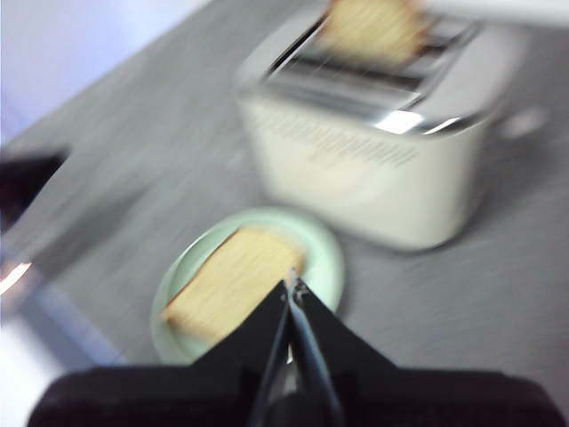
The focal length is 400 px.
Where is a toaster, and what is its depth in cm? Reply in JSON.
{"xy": [370, 146], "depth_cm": 34.6}
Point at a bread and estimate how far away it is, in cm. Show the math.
Position in the image: (255, 257)
Opposite edges: (176, 328), (285, 238)
Size in pixels = sqrt((285 - 176)**2 + (328 - 238)**2) = 141 px
Real size ~ 15.7 cm
Distance = focal length * real size / size in pixels = 400 * 15.7 / 141 = 44.5 cm
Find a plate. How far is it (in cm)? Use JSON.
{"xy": [323, 275], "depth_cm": 44.7}
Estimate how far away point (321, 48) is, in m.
0.412
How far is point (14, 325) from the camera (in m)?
0.485
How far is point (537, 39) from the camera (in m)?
0.668
